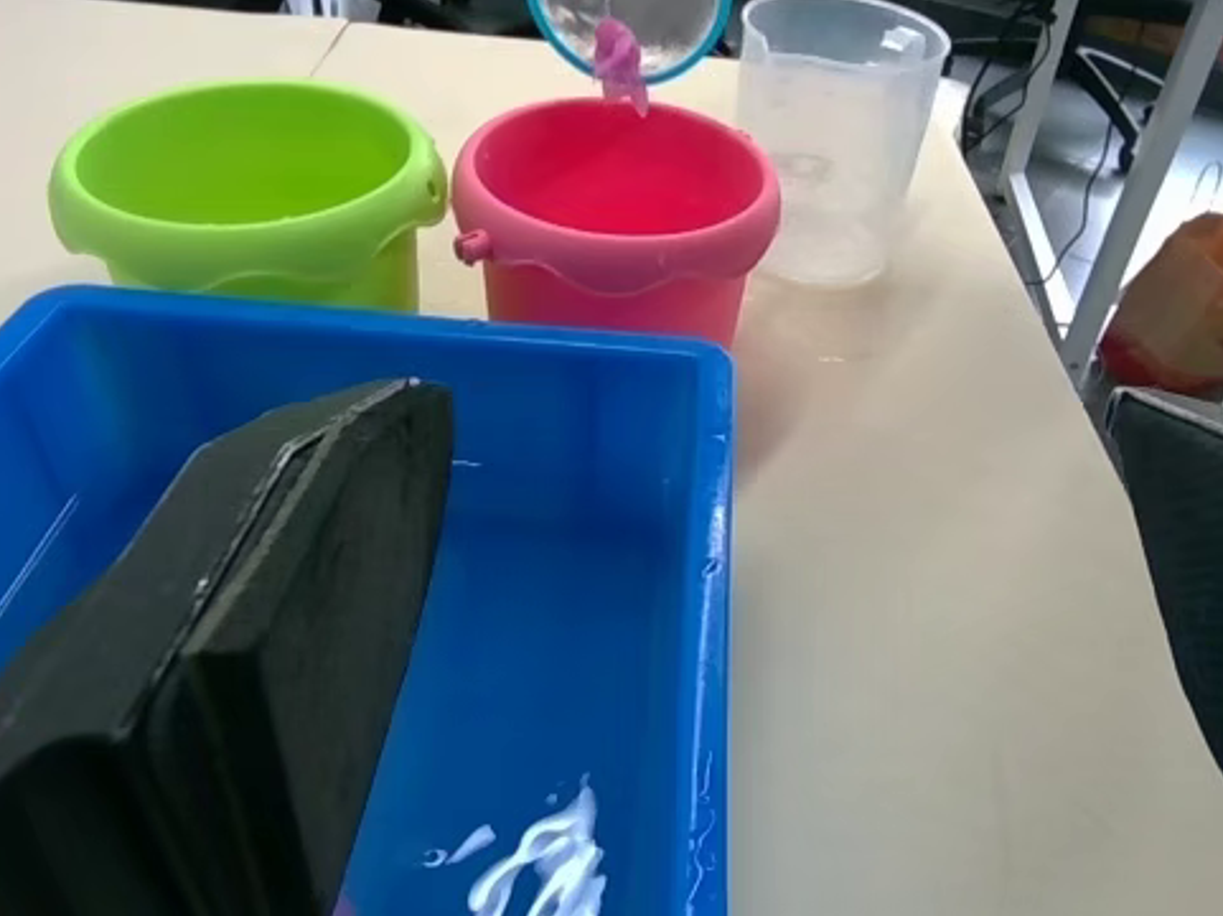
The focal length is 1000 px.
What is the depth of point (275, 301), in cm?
28.5
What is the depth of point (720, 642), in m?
0.207
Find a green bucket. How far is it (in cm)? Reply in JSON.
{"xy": [258, 189], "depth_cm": 37.2}
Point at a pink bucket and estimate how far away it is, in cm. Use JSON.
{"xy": [647, 240], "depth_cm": 30.2}
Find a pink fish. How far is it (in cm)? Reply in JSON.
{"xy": [619, 62], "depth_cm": 37.0}
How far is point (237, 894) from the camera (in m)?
0.064
